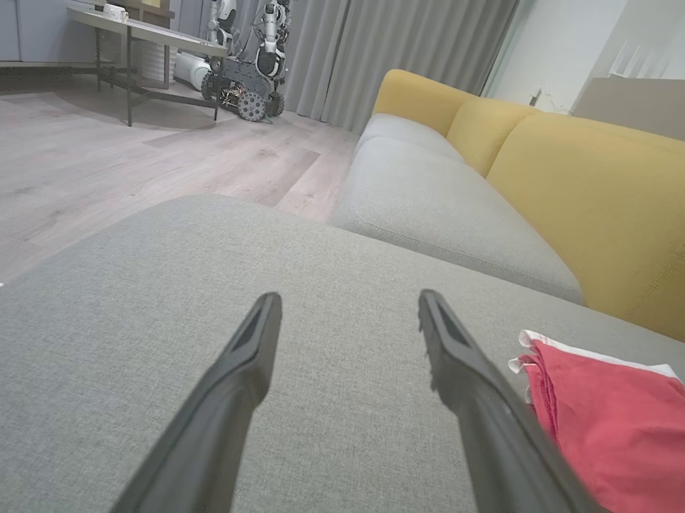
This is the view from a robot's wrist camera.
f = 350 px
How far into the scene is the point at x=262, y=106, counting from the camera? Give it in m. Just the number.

2.70

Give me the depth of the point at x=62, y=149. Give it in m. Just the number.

1.34

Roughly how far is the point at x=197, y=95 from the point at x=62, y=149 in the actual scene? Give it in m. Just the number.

1.79

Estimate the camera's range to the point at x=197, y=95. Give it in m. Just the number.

2.89

